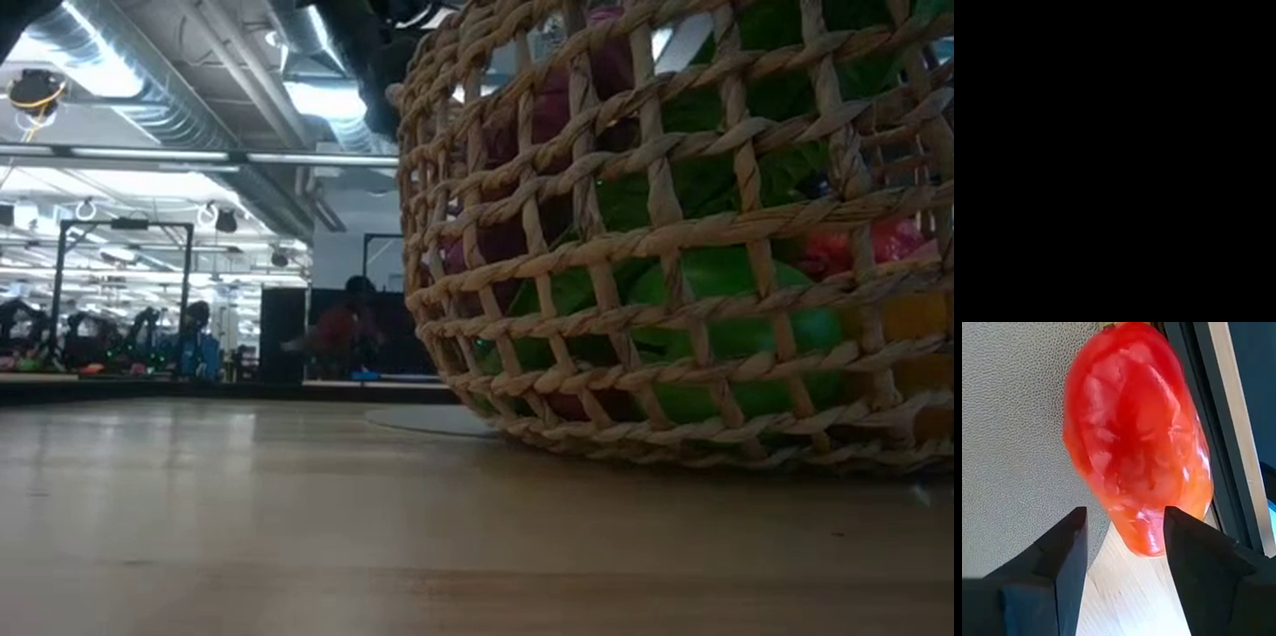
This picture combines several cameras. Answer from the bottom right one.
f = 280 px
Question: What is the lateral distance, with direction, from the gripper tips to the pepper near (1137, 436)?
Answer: right 0.8 centimeters

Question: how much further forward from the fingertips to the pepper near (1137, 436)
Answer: 1.8 centimeters

